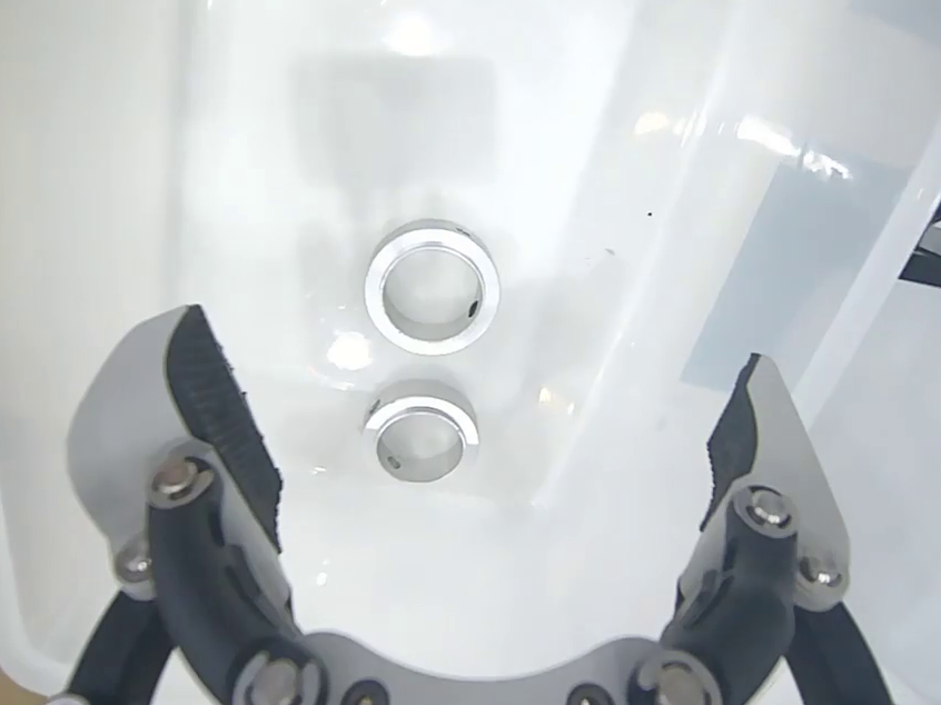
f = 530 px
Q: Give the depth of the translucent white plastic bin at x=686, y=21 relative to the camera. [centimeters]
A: about 17.4 centimeters
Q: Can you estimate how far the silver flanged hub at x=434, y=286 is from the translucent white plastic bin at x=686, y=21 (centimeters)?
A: about 12.6 centimeters
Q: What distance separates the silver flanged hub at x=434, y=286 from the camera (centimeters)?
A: about 20.3 centimeters
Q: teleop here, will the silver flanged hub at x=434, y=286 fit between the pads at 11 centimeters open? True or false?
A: true
